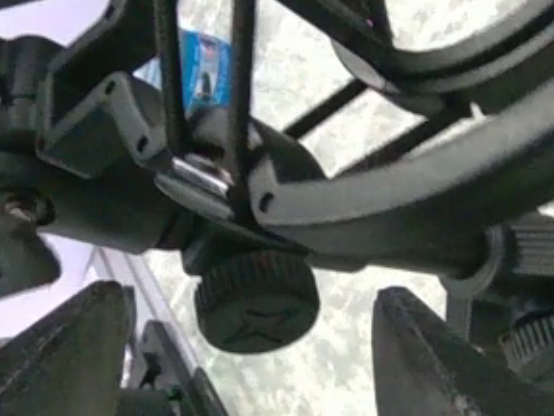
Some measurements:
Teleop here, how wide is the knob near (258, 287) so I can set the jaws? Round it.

2 centimetres

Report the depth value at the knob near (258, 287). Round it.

14 centimetres

